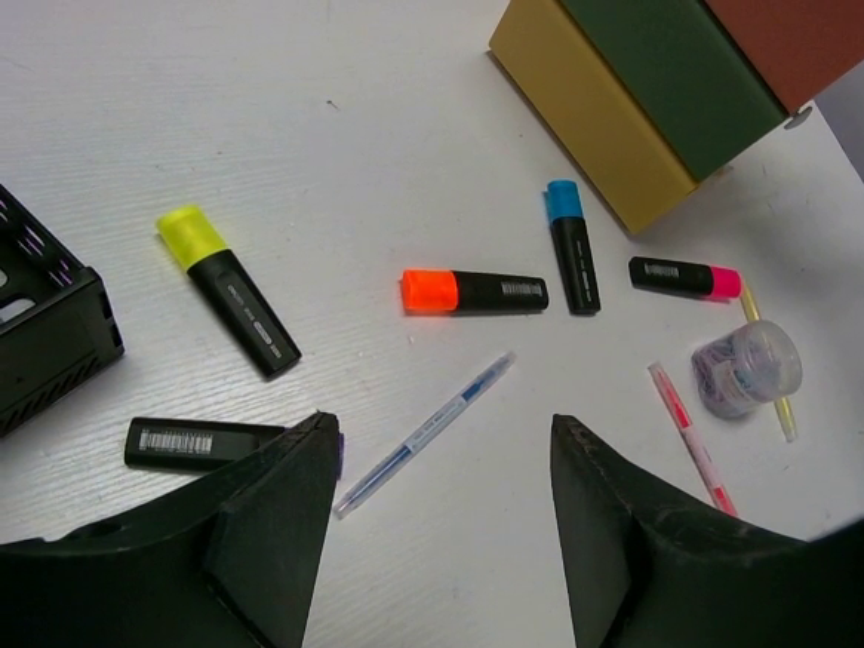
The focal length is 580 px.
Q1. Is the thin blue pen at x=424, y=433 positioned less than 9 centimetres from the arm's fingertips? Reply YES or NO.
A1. NO.

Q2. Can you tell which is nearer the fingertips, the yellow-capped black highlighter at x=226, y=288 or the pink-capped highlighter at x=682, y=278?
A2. The yellow-capped black highlighter.

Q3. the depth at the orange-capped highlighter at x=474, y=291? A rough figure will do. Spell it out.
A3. Thirty-eight centimetres.

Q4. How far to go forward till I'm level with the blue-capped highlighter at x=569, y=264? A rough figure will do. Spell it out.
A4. Twenty-five centimetres.

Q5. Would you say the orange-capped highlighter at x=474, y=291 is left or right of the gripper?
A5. Right.

